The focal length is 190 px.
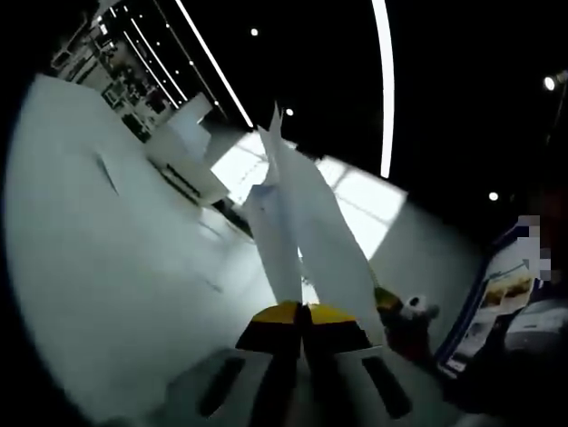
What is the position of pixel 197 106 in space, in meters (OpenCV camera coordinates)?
(-2.594, -3.093, 4.565)

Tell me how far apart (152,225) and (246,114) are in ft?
14.867

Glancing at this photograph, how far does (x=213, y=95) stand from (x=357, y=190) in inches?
183.80

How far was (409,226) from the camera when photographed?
231.7 centimetres

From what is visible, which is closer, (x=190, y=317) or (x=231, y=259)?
(x=190, y=317)

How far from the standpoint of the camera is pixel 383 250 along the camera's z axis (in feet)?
7.542

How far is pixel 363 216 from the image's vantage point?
2.656 m

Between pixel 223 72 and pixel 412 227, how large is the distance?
4.521 meters

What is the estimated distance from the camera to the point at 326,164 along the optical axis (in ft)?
11.150

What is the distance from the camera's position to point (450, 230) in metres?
2.007

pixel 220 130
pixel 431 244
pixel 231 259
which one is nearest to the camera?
pixel 231 259

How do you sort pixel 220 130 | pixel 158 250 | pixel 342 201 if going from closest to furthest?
pixel 158 250
pixel 342 201
pixel 220 130

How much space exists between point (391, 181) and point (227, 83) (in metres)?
3.795

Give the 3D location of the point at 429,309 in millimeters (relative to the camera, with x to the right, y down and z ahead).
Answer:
(306, 206, 281)

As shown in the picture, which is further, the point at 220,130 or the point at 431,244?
the point at 220,130

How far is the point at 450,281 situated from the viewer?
5.446ft

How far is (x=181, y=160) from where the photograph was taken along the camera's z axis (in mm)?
667

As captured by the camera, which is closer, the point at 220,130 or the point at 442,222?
the point at 442,222

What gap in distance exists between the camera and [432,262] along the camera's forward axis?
6.306 feet

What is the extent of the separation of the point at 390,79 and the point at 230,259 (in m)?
1.934

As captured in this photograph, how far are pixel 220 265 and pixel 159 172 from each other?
497 mm

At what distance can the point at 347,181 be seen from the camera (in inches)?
120.68

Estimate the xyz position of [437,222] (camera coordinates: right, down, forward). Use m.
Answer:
(2.263, 0.126, 2.161)
